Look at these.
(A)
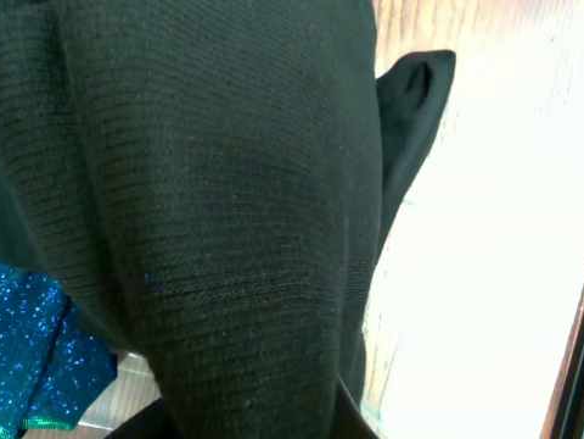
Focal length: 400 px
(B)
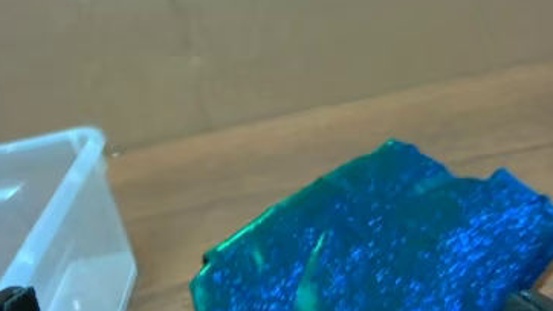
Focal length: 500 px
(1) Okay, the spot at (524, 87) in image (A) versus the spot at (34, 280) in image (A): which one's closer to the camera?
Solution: That would be the spot at (34, 280) in image (A).
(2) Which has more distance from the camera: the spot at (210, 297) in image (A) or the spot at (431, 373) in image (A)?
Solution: My answer is the spot at (431, 373) in image (A).
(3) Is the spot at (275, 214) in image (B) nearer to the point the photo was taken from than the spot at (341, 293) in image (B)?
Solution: no
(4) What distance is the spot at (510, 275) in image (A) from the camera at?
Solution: 0.261 m.
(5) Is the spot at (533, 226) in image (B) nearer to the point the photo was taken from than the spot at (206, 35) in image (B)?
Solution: yes
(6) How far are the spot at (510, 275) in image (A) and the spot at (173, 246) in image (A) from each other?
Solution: Estimated: 0.256 m.
